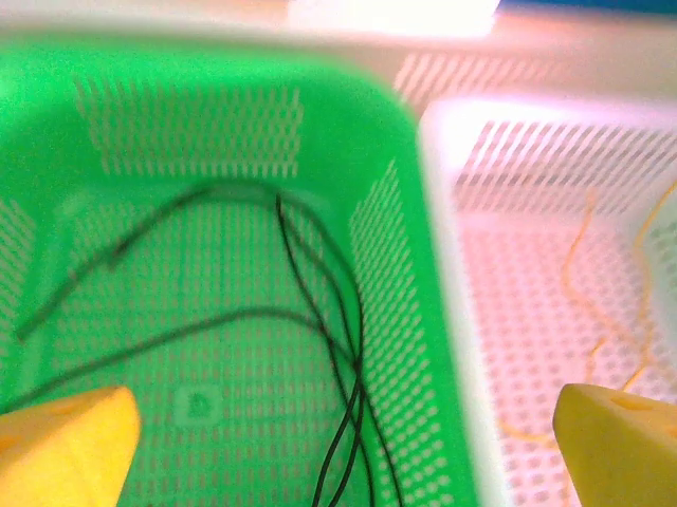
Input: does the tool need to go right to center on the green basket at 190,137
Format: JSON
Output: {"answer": false}
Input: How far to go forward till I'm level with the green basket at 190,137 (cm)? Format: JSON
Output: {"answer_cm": 20.8}
